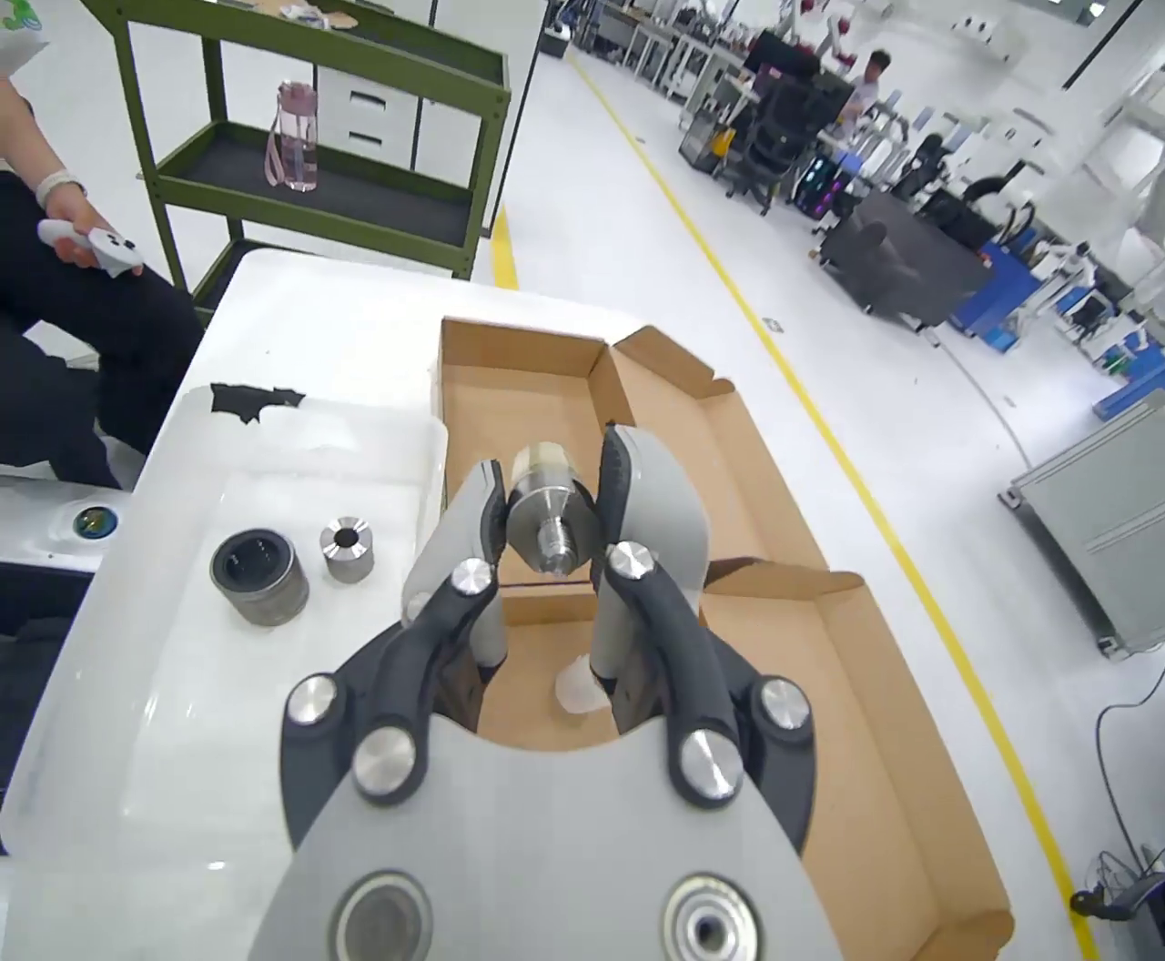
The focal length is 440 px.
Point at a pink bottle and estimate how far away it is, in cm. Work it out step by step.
Position in the image: (294, 136)
Edge pixels: (290, 81), (290, 188)
Span in pixels = 188 - 81 = 107 px
Actual span ≈ 21.5 cm
Depth = focal length × actual span / span in pixels = 440 × 21.5 / 107 = 88.4 cm
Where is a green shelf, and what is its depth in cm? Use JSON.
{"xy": [365, 44], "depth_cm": 65.4}
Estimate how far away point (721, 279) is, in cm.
245.1
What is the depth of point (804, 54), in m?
3.149
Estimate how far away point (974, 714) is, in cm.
123.8
